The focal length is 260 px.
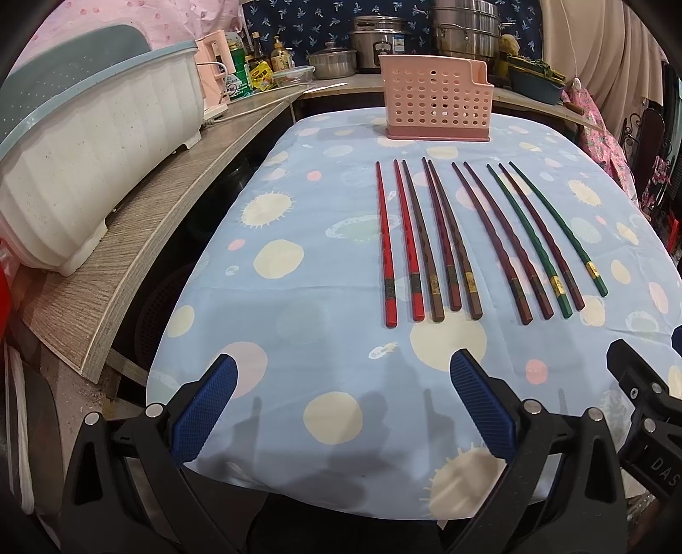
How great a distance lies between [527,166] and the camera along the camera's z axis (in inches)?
11.79

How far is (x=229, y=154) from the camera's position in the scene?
11.70 inches

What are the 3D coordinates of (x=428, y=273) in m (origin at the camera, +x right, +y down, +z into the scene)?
(0.069, -0.002, 0.201)

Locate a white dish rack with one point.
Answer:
[89,166]

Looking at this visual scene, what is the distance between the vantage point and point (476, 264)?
0.666ft

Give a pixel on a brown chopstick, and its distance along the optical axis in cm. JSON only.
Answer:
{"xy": [422, 243], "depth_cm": 22.4}

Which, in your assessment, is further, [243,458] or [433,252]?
[433,252]

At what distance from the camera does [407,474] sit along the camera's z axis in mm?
114

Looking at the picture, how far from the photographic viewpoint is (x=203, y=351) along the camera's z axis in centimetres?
18.3

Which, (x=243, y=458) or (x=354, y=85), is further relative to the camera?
(x=354, y=85)

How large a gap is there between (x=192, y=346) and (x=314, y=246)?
14.1 cm

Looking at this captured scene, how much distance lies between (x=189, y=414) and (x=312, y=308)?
5.35 inches

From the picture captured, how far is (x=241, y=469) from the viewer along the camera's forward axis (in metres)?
0.12

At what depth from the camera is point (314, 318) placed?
0.628 feet

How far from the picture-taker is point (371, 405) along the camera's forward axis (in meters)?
0.14

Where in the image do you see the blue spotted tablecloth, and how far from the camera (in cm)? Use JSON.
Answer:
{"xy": [298, 324], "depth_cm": 19.0}

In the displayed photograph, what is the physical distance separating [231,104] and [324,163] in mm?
503

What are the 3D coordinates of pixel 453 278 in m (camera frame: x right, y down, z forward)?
(0.088, 0.002, 0.193)

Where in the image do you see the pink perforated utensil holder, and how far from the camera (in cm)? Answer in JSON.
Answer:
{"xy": [437, 100], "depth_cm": 32.1}

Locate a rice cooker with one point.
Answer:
(377, 42)

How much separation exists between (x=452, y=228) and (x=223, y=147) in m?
0.31

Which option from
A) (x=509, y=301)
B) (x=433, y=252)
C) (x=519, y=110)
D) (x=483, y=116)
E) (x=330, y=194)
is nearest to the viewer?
(x=509, y=301)
